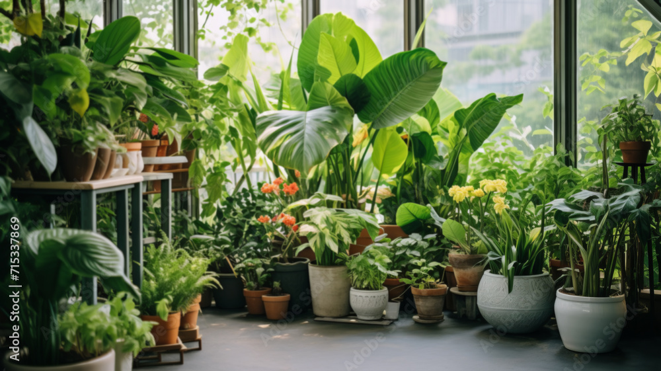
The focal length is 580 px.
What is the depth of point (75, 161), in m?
2.045
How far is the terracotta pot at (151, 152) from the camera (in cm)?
290.4
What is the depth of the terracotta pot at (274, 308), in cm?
333.0
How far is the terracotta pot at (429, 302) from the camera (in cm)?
326.0
